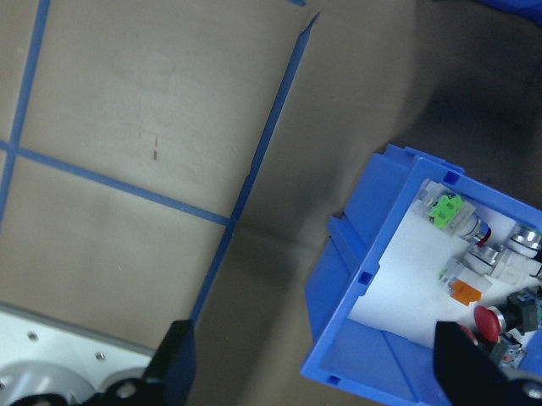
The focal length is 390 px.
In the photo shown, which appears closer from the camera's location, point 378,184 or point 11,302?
point 378,184

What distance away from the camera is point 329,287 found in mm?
375

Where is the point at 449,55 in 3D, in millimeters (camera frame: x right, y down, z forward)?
(175, -149, 393)

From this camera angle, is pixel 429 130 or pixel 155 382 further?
pixel 429 130

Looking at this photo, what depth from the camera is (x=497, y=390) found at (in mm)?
103

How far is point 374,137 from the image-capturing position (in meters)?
0.412

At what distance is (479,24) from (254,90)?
0.232m

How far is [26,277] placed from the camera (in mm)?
444

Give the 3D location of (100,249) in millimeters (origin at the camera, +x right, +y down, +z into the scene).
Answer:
(-195, 52, 438)

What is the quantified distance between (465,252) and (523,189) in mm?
100

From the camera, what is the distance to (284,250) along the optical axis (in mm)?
443

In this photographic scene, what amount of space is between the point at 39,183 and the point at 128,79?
0.147m

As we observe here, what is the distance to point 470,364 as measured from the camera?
11.2 cm

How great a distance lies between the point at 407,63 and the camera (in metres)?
0.394

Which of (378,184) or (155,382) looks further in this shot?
(378,184)

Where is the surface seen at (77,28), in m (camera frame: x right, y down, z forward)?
(-0.190, -0.169, 0.377)

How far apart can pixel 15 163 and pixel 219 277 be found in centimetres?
24.7

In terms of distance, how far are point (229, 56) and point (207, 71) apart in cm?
2.6

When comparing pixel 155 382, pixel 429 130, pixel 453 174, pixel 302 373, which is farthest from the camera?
pixel 429 130

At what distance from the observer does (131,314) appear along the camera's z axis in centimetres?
45.9

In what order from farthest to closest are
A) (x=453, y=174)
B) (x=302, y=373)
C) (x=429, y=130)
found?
(x=429, y=130), (x=302, y=373), (x=453, y=174)

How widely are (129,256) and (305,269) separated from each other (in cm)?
20.0

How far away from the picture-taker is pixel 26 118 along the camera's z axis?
0.398m
